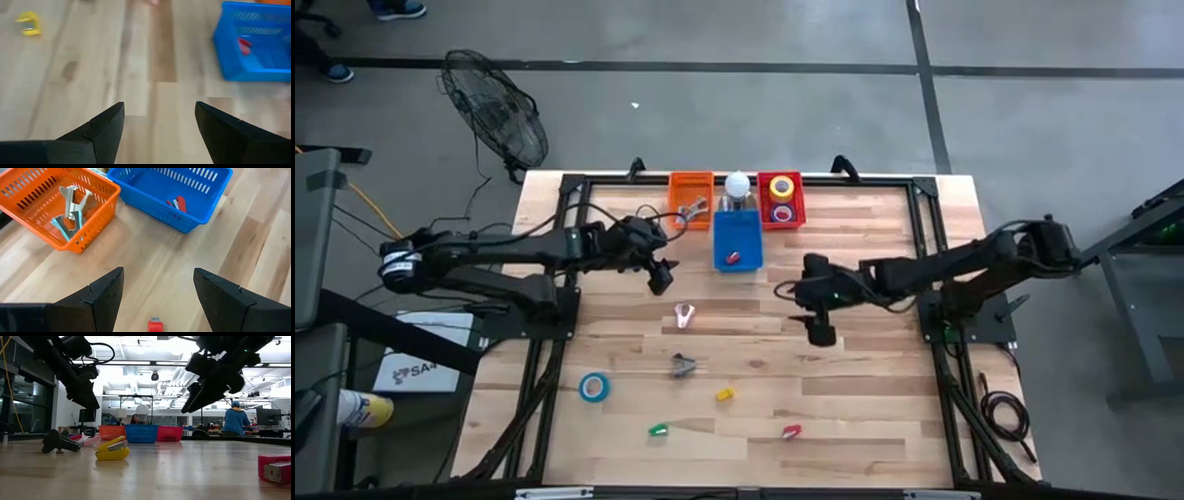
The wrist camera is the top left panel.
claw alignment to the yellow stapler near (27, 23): 0.183 metres to the left, 0.061 metres up
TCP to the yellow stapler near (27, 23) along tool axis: 0.128 metres
